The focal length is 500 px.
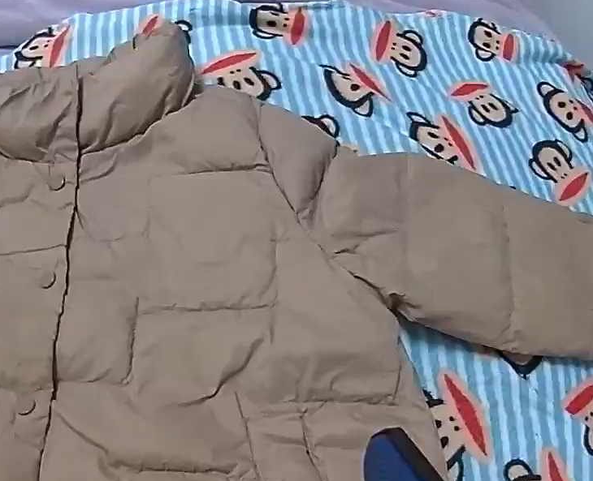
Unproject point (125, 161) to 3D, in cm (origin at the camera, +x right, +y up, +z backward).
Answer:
(-14.5, 7.0, -41.4)

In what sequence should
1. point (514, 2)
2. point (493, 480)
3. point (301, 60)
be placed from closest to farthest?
point (493, 480)
point (301, 60)
point (514, 2)

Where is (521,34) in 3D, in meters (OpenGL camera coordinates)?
(0.323, 0.277, -0.594)

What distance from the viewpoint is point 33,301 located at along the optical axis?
0.332 meters

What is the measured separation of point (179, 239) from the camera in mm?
375

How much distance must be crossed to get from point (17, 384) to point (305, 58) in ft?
1.433

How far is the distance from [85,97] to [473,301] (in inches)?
14.59

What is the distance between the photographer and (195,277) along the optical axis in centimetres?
35.8

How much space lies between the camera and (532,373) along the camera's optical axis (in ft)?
1.235

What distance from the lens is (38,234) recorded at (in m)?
0.370

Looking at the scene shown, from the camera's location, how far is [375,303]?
0.356 m

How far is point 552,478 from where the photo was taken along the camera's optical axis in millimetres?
330

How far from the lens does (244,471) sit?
28.2 centimetres

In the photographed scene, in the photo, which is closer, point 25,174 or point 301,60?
point 25,174

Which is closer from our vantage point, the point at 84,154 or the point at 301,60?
the point at 84,154

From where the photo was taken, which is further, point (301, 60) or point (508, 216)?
point (301, 60)

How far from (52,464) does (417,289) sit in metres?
0.280

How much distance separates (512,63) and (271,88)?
33.2cm

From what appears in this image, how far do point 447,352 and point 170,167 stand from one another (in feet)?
0.895

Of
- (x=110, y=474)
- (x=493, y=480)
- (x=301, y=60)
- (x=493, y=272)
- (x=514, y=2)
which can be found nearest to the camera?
(x=110, y=474)

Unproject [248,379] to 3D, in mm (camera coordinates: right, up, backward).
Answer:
(-30, -91, -321)

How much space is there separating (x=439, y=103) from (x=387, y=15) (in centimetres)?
15.1

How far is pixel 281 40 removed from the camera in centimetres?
54.7
